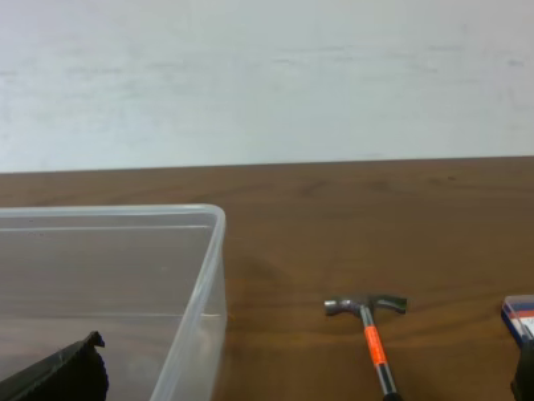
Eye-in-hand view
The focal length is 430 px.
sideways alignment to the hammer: Right: 4 cm
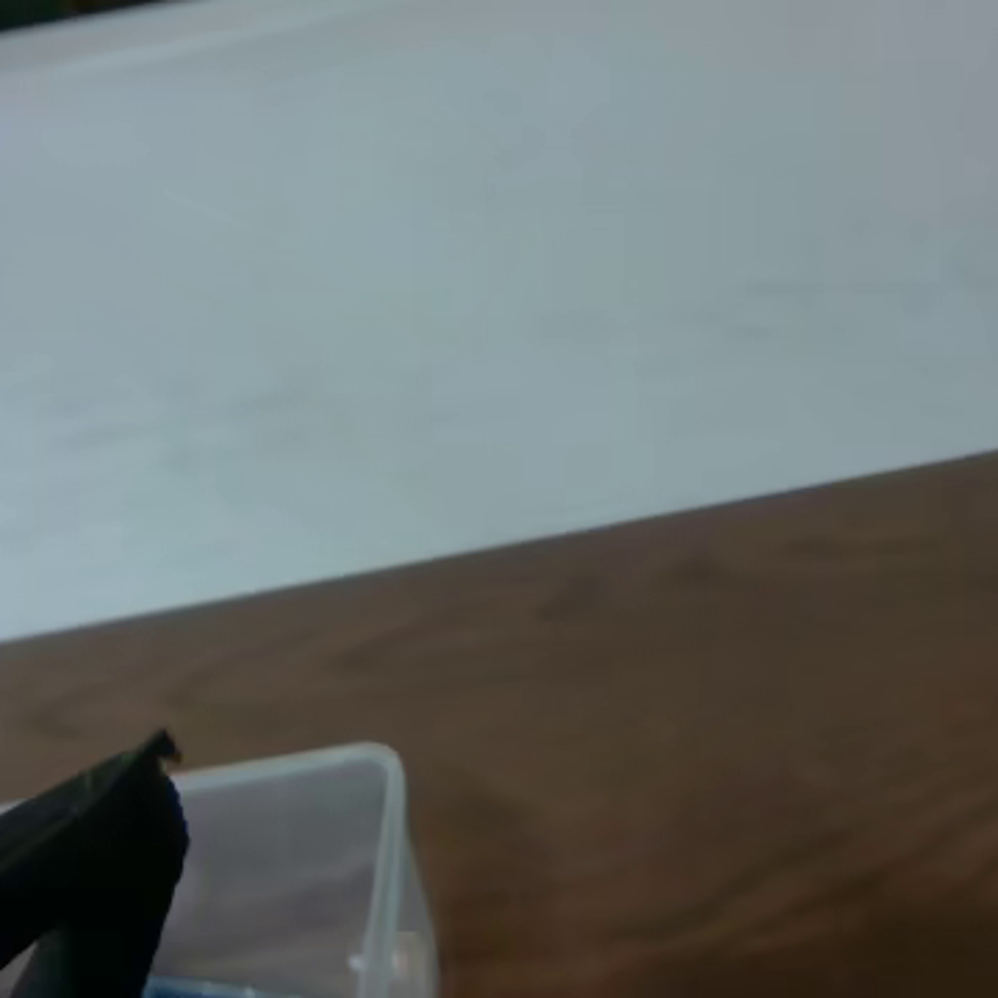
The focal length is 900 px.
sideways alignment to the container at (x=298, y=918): Left: 13 cm
